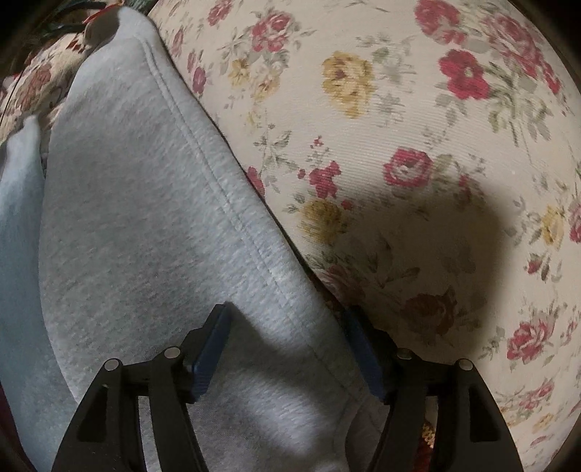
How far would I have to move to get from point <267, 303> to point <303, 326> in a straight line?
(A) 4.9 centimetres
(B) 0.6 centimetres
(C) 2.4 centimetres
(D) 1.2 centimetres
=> (C)
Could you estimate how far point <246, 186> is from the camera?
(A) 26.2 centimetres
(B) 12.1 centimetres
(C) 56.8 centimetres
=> (B)
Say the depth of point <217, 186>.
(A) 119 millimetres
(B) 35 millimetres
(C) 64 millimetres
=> (A)
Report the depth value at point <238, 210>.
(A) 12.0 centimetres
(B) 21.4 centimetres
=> (A)
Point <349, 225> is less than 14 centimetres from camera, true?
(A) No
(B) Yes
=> (B)
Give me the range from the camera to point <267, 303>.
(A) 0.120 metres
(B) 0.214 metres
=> (A)
